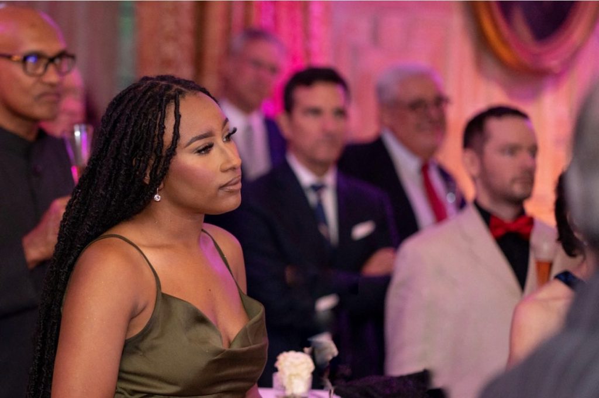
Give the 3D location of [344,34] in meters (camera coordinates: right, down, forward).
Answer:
(0.35, -1.29, 13.39)

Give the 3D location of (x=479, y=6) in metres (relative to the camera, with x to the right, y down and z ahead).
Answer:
(1.40, -1.49, 13.22)

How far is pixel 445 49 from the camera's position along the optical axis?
13658 millimetres

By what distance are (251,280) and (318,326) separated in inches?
14.1

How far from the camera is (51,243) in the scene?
19.4 feet

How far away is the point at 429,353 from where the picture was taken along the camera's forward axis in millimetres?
6947

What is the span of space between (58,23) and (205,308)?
6751 millimetres

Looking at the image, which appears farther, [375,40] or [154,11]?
[375,40]

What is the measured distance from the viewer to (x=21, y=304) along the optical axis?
5.99 meters

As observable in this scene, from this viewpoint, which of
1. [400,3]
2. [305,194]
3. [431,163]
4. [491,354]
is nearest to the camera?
[491,354]

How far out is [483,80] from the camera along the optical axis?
13.7 meters

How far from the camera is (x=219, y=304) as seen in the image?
4755mm

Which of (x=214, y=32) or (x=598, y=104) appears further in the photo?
(x=214, y=32)

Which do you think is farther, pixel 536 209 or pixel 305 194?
pixel 536 209

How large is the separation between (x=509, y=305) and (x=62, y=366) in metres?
3.23

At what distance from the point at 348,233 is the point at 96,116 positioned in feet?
12.2

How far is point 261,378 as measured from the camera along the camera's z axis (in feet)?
23.1

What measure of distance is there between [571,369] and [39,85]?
4.55 metres

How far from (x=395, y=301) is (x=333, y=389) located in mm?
2279

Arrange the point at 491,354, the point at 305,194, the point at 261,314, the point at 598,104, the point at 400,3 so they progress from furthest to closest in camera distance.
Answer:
the point at 400,3, the point at 305,194, the point at 491,354, the point at 261,314, the point at 598,104

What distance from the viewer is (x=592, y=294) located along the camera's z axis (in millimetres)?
2076

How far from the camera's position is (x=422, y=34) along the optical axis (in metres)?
13.6

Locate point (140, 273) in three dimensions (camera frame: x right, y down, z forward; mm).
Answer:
(-405, 189, 4358)
